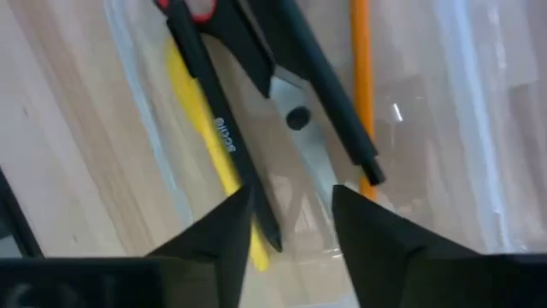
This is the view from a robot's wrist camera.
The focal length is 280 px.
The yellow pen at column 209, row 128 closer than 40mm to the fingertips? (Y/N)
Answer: N
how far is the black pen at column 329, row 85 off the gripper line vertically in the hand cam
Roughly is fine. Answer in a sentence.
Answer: In end-effector coordinates, the vertical delta from the gripper's pointing axis to the black pen at column 329, row 85 is 42mm up.
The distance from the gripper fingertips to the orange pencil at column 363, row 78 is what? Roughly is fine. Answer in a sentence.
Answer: From the end effector fingertips to the orange pencil at column 363, row 78 it is 65mm.
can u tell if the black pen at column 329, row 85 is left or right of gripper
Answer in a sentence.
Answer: With respect to the fingers, the black pen at column 329, row 85 is located on the right.
